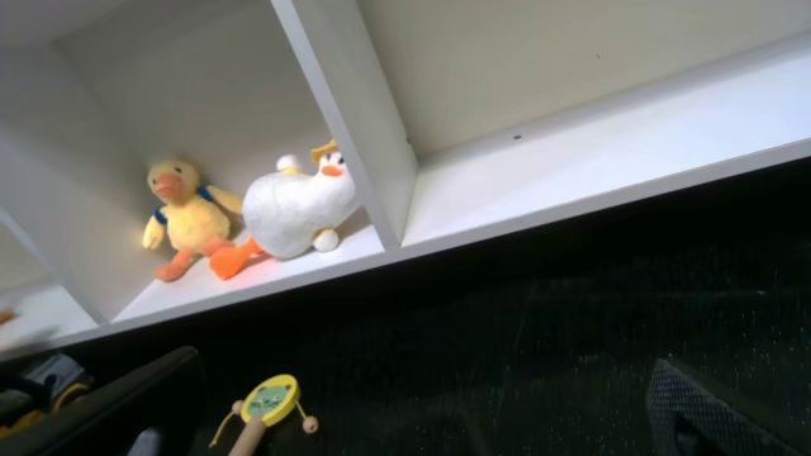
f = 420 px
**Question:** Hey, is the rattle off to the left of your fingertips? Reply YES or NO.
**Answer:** YES

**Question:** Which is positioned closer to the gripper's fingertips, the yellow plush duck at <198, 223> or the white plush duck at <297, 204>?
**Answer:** the white plush duck

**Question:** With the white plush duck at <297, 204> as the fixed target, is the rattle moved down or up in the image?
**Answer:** up

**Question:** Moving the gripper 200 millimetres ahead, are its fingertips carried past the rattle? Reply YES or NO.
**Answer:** YES

